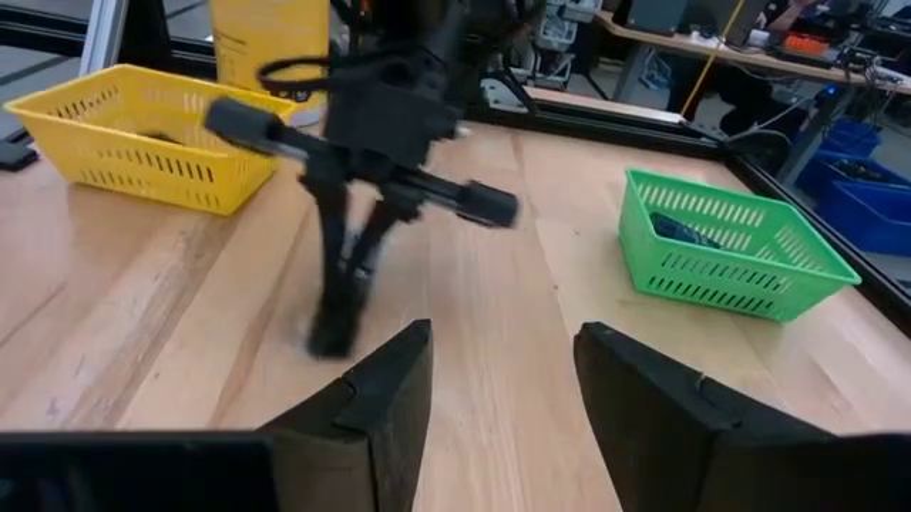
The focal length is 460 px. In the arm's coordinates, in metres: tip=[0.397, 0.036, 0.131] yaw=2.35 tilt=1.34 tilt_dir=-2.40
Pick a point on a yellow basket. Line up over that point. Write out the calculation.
Yellow basket: at (124, 114)
Spot straight below the gripper: below the picture
Error right in the picture ≈ -0.285 m
Error up in the picture ≈ 0.309 m
Picture right, in the arm's axes = (cos(yaw), sin(yaw)) = (cos(2.35), sin(2.35)) = (-0.703, 0.711)
Picture up, in the arm's axes = (-sin(yaw), cos(yaw)) = (-0.711, -0.703)
Move = error right × picture right + error up × picture up = -0.285 × (-0.703, 0.711) + 0.309 × (-0.711, -0.703) = (-0.019, -0.420) m
New position = tip + move = (0.397, 0.036) + (-0.019, -0.420) = (0.378, -0.384) m
Length of the move = √((-0.019)² + (-0.420)²) = 0.420 m
Lined up before the move (within 0.02 m)? 0.420 ≥ 0.02, so no
